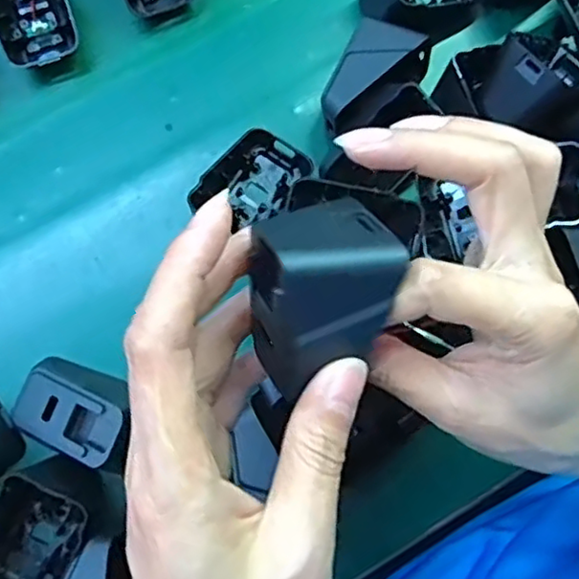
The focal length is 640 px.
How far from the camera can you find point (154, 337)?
6.91 inches

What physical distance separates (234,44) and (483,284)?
242 mm

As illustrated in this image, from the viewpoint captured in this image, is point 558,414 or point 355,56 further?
point 355,56

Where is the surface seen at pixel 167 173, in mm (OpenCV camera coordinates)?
(-68, -65, 350)

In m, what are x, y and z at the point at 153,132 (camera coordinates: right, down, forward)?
(-0.078, -0.090, 0.355)

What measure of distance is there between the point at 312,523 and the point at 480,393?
76 millimetres

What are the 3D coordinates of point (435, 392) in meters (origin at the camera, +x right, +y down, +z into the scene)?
(0.051, 0.035, 0.227)

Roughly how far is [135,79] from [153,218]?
0.290ft

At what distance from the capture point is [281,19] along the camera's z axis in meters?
0.379

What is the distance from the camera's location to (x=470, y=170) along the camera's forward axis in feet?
0.666

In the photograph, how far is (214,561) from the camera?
0.178m

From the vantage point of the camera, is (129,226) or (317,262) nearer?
(317,262)

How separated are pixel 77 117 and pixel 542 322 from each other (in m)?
0.277

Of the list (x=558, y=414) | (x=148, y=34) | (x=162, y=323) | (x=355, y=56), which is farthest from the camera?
(x=148, y=34)

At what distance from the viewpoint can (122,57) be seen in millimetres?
372

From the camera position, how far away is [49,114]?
361 millimetres

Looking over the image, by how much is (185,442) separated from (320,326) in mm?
54

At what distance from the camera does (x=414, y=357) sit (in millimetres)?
227

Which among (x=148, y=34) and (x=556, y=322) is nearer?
(x=556, y=322)

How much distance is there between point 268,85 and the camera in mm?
370

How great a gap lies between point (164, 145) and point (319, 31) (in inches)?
4.79

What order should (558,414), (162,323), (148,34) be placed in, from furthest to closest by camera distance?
(148,34) > (558,414) > (162,323)

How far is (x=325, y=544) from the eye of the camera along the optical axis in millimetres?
191
